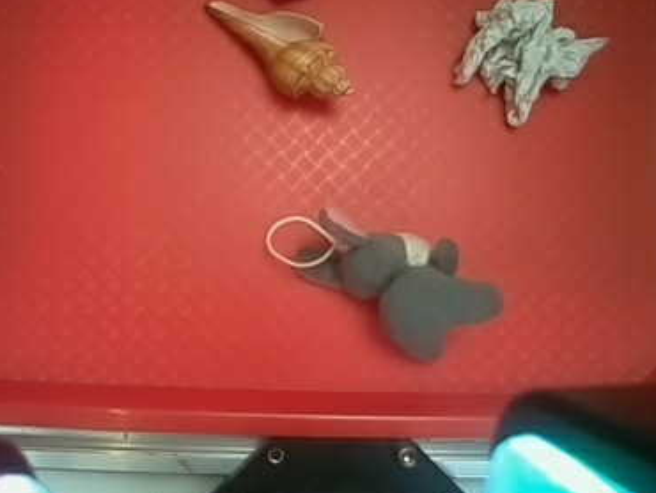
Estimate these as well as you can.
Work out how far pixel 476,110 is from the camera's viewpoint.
30.1 centimetres
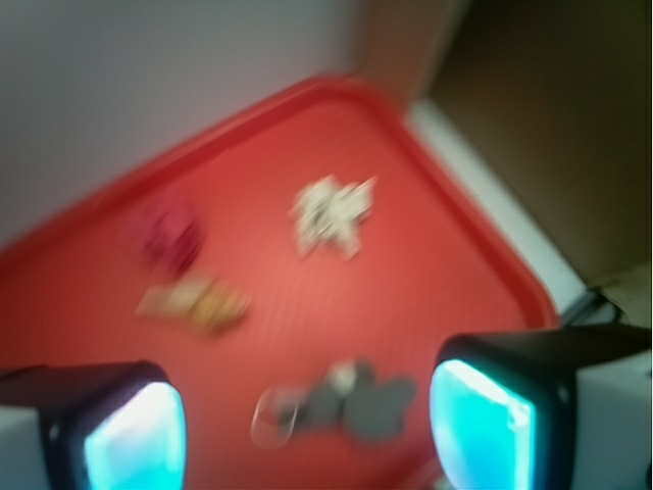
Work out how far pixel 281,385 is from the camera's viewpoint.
23.1 centimetres
